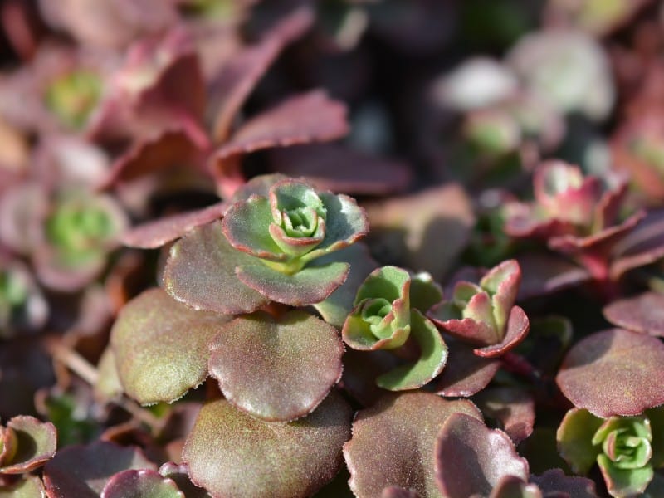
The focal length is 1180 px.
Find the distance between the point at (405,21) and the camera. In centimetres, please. I'd say 25.2cm.
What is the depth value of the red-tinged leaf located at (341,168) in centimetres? Approximately 21.7cm.
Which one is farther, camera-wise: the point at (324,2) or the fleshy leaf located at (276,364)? My answer is the point at (324,2).
